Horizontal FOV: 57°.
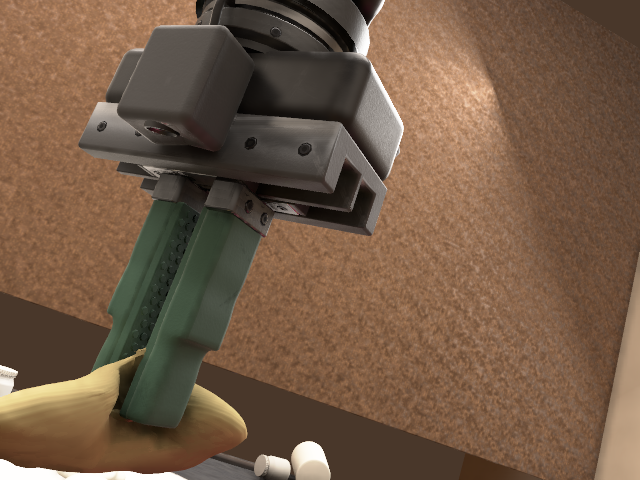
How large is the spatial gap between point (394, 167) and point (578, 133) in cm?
85.4

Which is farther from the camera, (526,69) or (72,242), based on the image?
(526,69)

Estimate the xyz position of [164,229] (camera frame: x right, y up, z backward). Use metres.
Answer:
(-0.056, 0.004, -0.209)

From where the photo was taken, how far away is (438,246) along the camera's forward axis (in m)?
2.08

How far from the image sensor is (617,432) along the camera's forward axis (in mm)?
2140

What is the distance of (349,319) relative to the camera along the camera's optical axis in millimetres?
1932

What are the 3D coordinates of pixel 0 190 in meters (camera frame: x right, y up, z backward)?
(-0.901, 0.140, -1.648)

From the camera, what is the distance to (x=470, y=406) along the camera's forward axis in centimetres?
203.1

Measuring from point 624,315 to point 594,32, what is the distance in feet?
3.90

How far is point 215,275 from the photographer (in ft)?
0.64

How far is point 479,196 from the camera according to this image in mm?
2166

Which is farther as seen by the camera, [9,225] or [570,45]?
[570,45]

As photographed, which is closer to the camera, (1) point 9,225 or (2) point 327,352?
(1) point 9,225

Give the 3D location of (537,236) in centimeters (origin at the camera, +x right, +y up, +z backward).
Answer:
(82.9, 1.3, -222.6)

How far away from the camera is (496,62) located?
228.0 centimetres

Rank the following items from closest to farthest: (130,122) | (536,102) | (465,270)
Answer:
1. (130,122)
2. (465,270)
3. (536,102)

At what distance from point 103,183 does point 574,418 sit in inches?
72.46

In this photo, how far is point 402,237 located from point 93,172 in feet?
3.37

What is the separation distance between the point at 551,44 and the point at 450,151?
700 mm

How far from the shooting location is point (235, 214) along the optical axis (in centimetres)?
19.8

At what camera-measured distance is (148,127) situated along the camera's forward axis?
190mm

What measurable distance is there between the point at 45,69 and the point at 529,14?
1.83 metres

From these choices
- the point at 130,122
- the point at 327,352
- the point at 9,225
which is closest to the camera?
the point at 130,122
